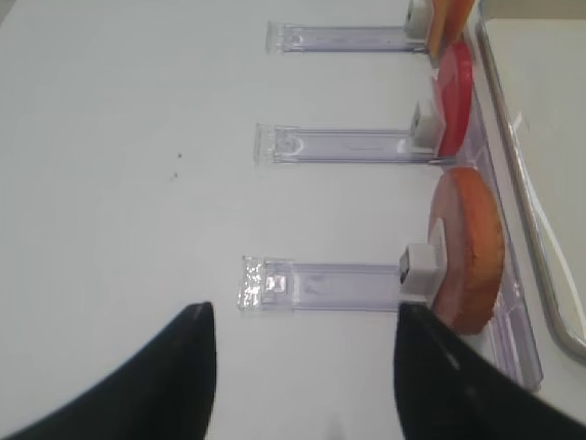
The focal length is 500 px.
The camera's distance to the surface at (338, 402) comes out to 12 inches.
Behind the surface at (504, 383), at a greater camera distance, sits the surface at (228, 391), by 9 inches.
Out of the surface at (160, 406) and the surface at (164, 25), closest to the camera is the surface at (160, 406).
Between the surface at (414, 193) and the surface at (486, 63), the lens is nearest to the surface at (414, 193).
